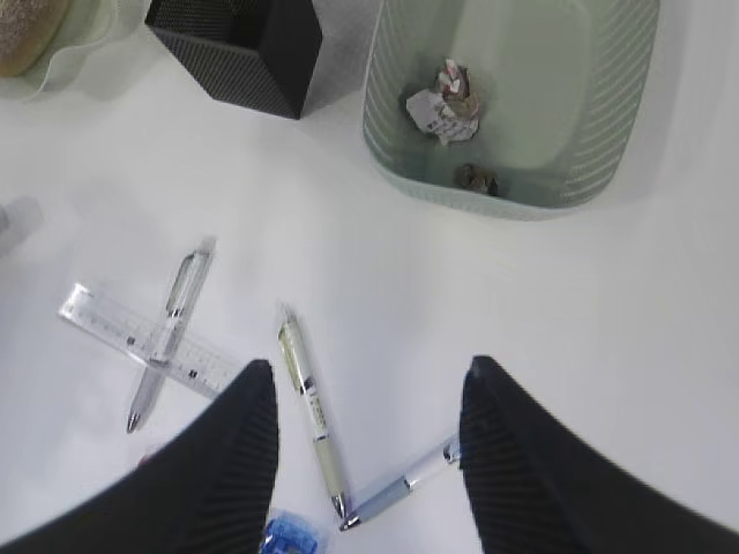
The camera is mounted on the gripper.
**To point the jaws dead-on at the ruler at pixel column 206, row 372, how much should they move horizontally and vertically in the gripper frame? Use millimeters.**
Left: 111 millimeters; down: 172 millimeters.

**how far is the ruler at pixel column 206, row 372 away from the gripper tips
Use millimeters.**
Around 315 millimeters.

